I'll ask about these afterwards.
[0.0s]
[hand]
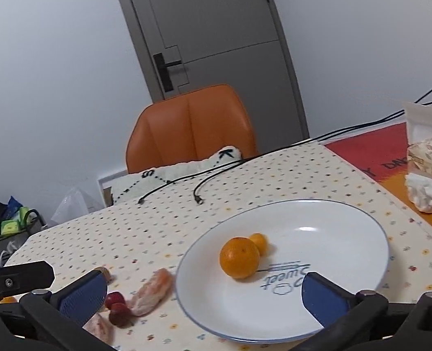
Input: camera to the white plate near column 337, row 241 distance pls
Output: It's roughly 30.1 cm from the lens.
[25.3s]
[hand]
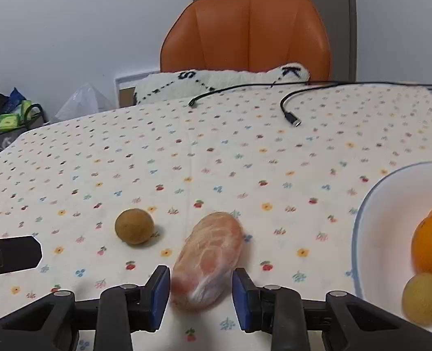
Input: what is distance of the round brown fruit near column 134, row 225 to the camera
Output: It's 19.8 cm away.
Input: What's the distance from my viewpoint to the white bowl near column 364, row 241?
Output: 13.8 cm from the camera.
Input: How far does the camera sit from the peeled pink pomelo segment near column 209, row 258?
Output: 14.3 cm, roughly.
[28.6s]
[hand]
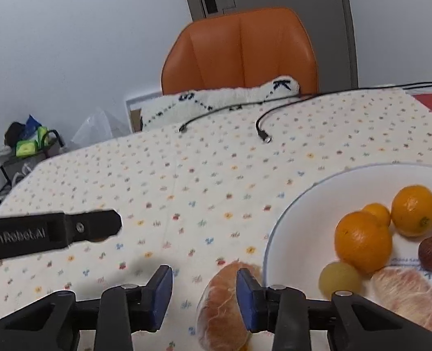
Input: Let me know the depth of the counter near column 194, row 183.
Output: Roughly 34.2 cm from the viewpoint.
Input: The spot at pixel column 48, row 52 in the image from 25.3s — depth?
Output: It's 146.9 cm away.
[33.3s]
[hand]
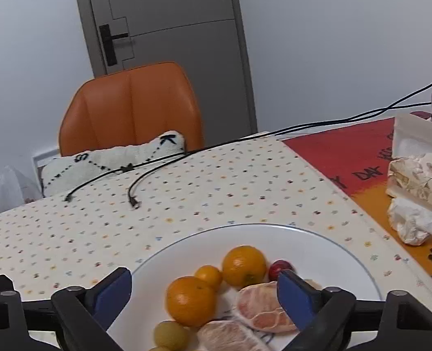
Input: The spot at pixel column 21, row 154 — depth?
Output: 154.2 cm, roughly.
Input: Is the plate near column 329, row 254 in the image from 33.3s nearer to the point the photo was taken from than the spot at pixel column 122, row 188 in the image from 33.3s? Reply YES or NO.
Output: YES
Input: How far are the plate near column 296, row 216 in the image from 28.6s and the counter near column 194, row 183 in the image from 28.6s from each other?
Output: 15.8 cm or so.
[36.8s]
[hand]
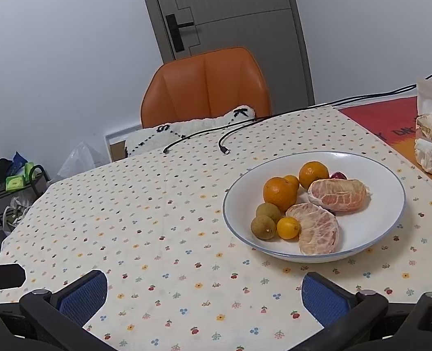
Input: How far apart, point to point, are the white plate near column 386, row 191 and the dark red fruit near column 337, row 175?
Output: I'd say 7.1 cm.
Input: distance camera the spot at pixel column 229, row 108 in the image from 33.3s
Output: The depth is 183.2 cm.
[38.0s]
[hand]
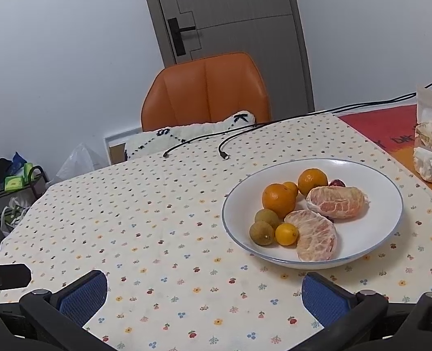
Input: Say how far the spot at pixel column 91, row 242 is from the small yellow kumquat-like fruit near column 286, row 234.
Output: Estimated: 28.3 cm.
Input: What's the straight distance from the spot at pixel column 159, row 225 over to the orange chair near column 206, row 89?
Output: Estimated: 77.1 cm.
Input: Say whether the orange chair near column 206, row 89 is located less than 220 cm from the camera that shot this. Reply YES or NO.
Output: YES
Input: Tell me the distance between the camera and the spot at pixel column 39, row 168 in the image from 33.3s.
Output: I'd say 155.5 cm.
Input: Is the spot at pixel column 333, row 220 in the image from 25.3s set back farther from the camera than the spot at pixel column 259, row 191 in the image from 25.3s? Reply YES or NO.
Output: NO
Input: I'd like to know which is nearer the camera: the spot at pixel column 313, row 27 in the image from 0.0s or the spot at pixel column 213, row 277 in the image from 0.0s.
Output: Closer: the spot at pixel column 213, row 277 in the image from 0.0s
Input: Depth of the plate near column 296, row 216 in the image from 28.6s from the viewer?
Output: Looks like 20.8 cm.
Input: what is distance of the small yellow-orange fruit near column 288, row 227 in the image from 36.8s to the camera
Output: I'd estimate 30.6 cm.
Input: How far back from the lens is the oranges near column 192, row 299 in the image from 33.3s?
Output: 21.5 cm from the camera.
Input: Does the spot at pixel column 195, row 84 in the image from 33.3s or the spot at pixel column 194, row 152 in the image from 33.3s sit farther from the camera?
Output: Farther: the spot at pixel column 195, row 84 in the image from 33.3s
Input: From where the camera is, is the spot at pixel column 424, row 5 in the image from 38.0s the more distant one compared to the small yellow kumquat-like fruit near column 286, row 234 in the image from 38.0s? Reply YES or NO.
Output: YES
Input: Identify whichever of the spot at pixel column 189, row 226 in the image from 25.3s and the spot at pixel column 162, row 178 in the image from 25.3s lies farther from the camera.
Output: That's the spot at pixel column 162, row 178 in the image from 25.3s.
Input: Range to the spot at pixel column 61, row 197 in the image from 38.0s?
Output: It's about 60.4 cm away.
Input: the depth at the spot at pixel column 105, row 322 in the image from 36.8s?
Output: I'd say 27.1 cm.
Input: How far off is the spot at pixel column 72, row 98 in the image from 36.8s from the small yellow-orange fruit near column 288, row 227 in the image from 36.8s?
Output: approx 181.5 cm
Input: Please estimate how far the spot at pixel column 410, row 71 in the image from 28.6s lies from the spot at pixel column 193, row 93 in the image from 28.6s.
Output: I'd say 93.3 cm.
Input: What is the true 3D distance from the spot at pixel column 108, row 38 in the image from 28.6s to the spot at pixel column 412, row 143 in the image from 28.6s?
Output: Looks like 163.4 cm.
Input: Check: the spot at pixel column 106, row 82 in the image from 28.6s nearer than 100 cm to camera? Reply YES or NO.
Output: NO
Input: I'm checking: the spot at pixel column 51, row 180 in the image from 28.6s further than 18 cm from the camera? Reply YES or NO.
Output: YES
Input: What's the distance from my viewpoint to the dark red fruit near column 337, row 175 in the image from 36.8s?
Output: Roughly 36.5 cm from the viewpoint.
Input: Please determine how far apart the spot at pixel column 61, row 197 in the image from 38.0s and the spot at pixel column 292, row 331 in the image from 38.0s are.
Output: Straight line: 55.6 cm.
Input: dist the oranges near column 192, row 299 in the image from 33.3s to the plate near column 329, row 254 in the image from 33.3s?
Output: approx 12.0 cm
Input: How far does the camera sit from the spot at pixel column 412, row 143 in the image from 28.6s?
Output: Maybe 31.8 cm.
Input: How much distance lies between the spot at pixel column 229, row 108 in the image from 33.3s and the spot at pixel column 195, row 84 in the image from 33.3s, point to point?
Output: ~25.9 cm
